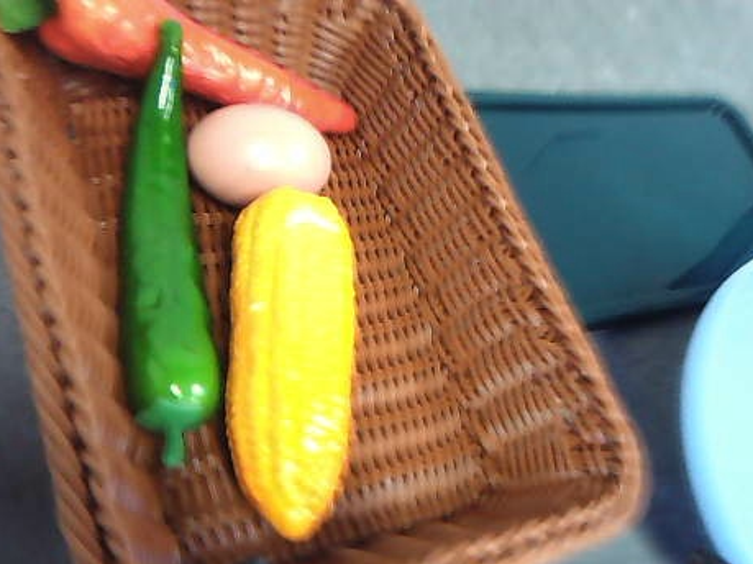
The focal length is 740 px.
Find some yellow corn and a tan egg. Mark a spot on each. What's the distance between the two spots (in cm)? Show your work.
Yellow corn: pixel (292, 377), depth ≈ 26.0 cm
Tan egg: pixel (260, 151), depth ≈ 31.0 cm
Gap across the image ≈ 9.9 cm
Depth gap = 31.0 − 26.0 = 5.0 cm
Total distance = √(gap across the image² + depth gap²) = √(9.9² + 5.0²) = 11.1 cm
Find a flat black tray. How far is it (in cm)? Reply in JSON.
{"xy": [650, 197], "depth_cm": 48.3}
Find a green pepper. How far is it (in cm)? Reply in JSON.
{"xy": [166, 279], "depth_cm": 27.5}
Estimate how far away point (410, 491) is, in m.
0.311
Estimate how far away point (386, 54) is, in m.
0.380
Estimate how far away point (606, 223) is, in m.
0.453
